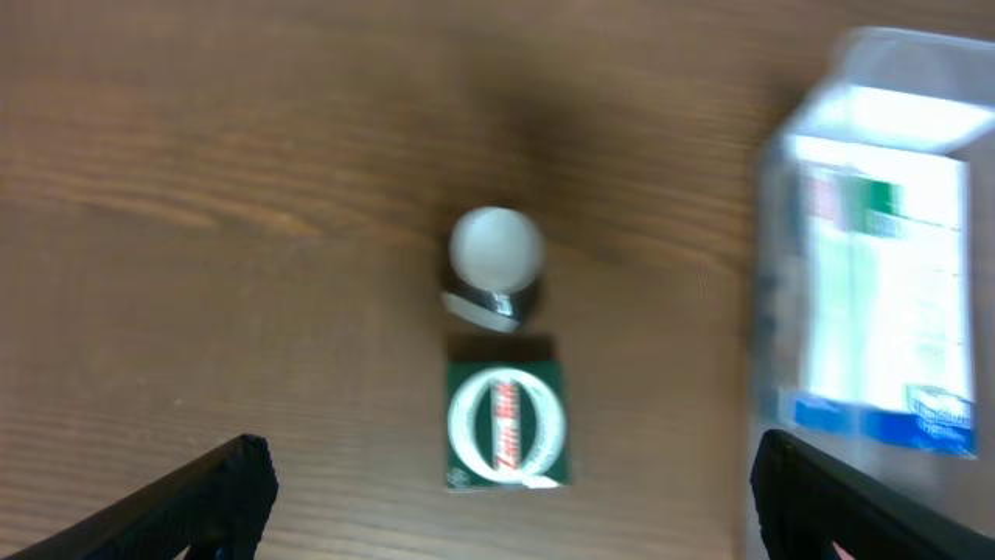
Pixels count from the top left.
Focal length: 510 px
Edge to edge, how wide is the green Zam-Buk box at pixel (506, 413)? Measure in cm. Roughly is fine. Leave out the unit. 6
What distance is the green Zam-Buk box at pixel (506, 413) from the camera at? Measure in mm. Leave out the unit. 259
